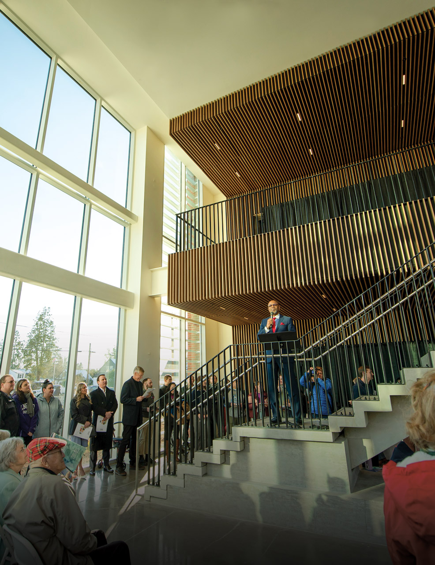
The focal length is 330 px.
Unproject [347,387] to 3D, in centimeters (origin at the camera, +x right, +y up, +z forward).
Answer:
(243, -196, 623)

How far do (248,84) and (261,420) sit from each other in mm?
7371

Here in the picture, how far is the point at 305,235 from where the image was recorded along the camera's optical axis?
7.14m

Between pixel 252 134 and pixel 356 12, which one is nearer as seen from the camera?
pixel 356 12

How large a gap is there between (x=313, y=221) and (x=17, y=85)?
6.79m

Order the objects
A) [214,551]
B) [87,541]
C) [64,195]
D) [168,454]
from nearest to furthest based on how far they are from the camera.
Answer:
[87,541], [214,551], [168,454], [64,195]

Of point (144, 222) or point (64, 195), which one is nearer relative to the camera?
point (64, 195)

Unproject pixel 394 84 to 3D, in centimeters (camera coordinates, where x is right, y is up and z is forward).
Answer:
(374, 418, 707)

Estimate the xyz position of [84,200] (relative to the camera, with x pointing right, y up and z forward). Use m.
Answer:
(-3.22, 1.99, 8.12)

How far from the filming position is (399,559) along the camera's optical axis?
1283 mm

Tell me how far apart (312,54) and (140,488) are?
8901 mm

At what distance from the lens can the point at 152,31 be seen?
683 centimetres

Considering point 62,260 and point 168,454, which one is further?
point 62,260

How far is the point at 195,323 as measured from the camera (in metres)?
12.1

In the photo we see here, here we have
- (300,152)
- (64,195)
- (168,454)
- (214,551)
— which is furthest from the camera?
(300,152)

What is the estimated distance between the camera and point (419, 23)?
20.7 ft

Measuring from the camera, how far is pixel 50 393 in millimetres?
5797

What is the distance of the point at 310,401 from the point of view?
4.17 metres

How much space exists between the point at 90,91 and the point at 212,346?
918cm

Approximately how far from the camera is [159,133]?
426 inches

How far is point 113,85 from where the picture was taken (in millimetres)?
9047

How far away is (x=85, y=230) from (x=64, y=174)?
1322 millimetres

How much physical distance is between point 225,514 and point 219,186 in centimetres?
885
